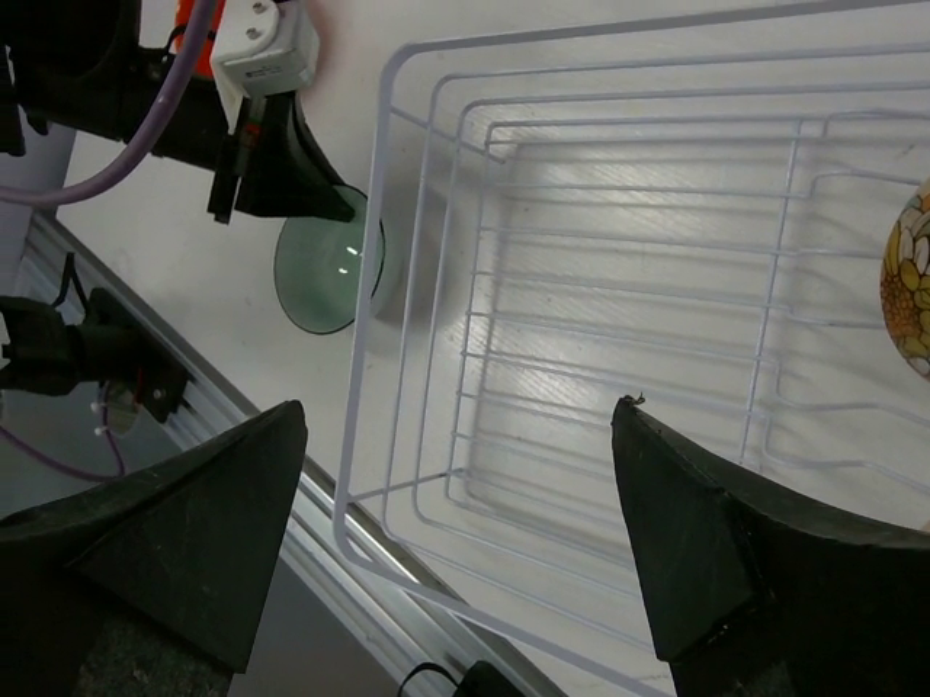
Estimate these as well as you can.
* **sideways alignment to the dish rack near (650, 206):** Right by 0.114 meters
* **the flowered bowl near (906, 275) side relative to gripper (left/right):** Right
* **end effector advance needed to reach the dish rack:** 0.221 meters
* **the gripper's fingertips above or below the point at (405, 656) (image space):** Above
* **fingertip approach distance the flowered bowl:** 0.089 meters
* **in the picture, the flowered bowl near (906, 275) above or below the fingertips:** Above
